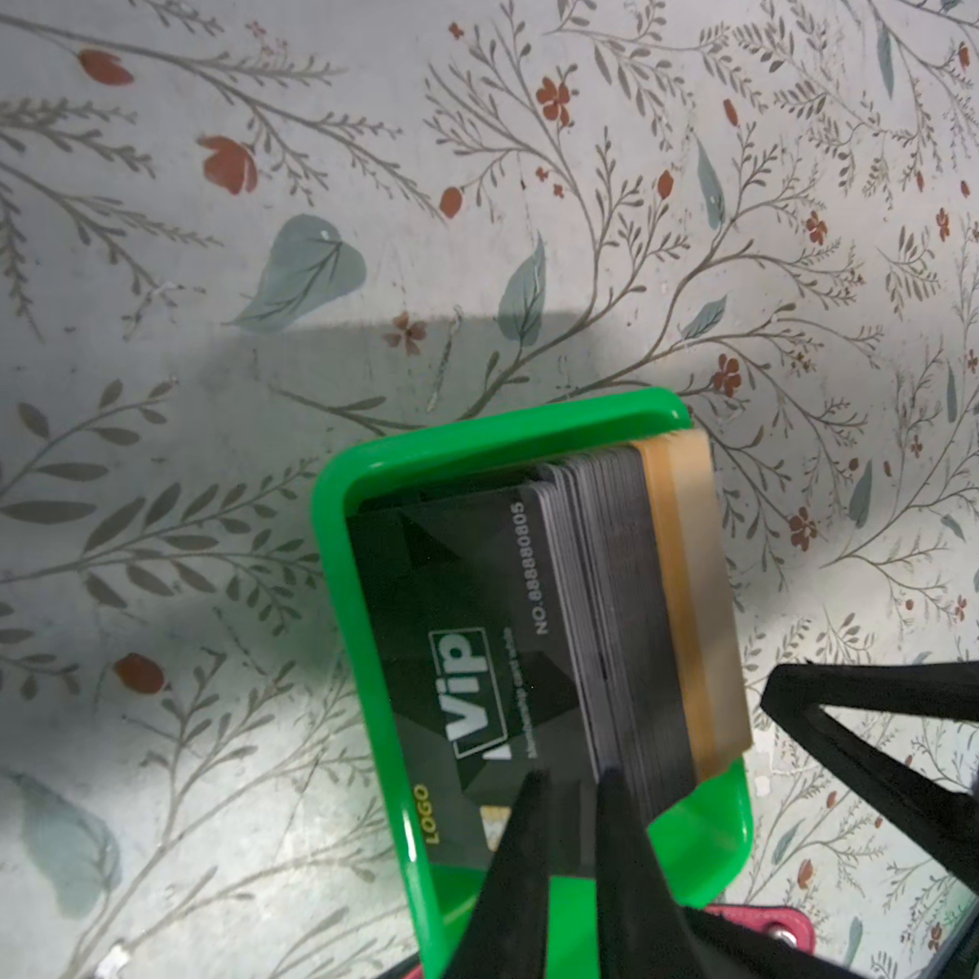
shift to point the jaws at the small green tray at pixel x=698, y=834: 39 mm right; 71 mm down
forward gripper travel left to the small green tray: 42 mm
